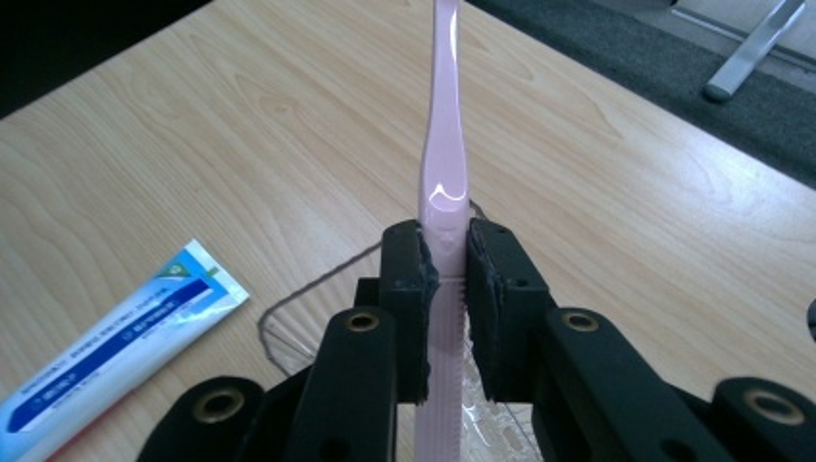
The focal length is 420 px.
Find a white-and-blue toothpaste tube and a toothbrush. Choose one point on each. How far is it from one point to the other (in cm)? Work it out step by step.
White-and-blue toothpaste tube: at (191, 293), depth ≈ 25.0 cm
Toothbrush: at (443, 181), depth ≈ 9.4 cm
Difference in the image plane ≈ 14.6 cm
Depth difference = 25.0 - 9.4 = 15.6 cm
Straight-line distance = √(difference in the image plane² + depth difference²) = √(14.6² + 15.6²) = 21.4 cm
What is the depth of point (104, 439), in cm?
22.8
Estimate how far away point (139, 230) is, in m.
0.29
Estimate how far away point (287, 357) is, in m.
0.24
